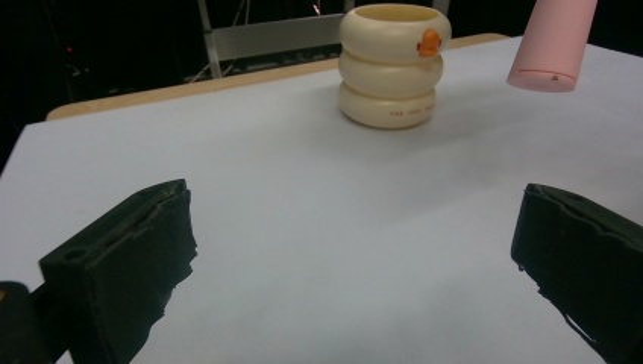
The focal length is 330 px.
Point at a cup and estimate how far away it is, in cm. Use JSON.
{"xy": [395, 64], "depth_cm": 28.9}
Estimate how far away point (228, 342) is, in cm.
16.5
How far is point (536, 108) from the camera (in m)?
0.365
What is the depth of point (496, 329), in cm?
16.9
